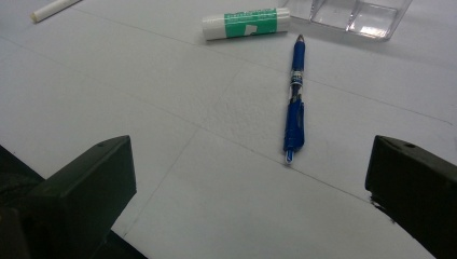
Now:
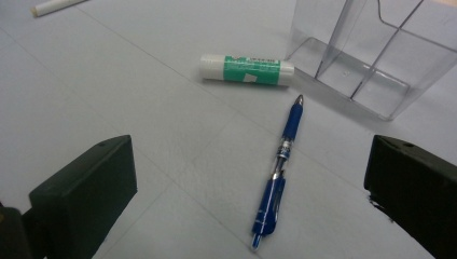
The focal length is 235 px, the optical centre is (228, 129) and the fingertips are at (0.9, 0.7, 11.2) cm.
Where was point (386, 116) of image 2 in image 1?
[381, 37]
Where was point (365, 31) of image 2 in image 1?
out of view
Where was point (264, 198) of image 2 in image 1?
[288, 119]
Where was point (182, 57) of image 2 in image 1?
[183, 28]
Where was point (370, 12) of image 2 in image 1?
out of view
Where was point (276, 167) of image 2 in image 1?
[293, 93]
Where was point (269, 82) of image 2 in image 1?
[269, 30]
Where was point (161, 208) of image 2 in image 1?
[193, 151]
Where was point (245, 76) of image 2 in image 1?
[246, 28]
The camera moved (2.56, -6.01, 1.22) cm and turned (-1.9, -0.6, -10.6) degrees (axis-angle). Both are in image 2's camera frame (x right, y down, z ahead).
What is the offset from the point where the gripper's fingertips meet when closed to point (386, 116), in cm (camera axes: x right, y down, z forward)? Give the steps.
In image 1: (381, 37)
Lens distortion: small
With the camera's turn undone = (381, 37) rotated by (1.9, 0.6, 10.6) degrees = (402, 58)
Shift in y = 58 − 116 = -58 px
Pixels from centre = 58 − 129 = -71 px
Depth = (focal length × move down − pixels from centre × move ahead) ÷ shift = (235 × (-6.01) − (-71) × 1.22) ÷ (-58) = (-1412.35 − (-86.62)) ÷ (-58) = -1325.73 ÷ (-58) = 22.9 cm
Right of the camera ≈ 15.6 cm
Down from the camera ≈ -1.3 cm
From the fingertips = (right, down, depth) − fingertips = (15.6, -1.3, 22.9) − (0.9, 0.7, 11.2) = (14.7, -2.0, 11.7) cm
Between the fingers? no
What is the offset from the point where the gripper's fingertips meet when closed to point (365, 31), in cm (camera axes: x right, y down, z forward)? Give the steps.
In image 1: out of view, so can't triangulate
Depth ≈ 19.7 cm
Right of the camera ≈ 11.7 cm
Down from the camera ≈ -8.3 cm
From the fingertips = (right, down, depth) − fingertips = (11.7, -8.3, 19.7) − (0.9, 0.7, 11.2) = (10.8, -9.0, 8.5) cm
Between the fingers? no
